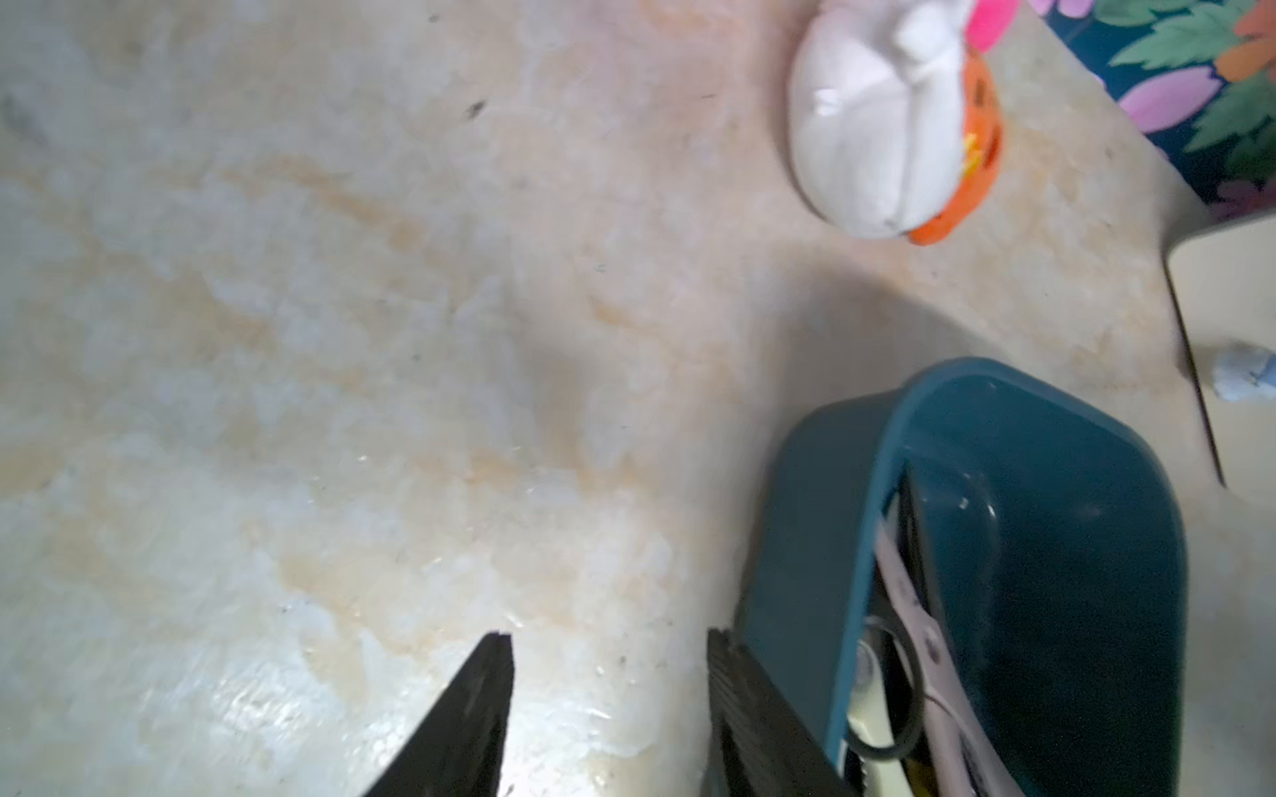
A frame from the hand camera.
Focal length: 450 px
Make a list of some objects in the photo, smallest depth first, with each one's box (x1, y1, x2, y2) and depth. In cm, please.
- white plush toy: [789, 0, 973, 238], 16.0 cm
- blue plastic bin: [740, 358, 1186, 797], 20.4 cm

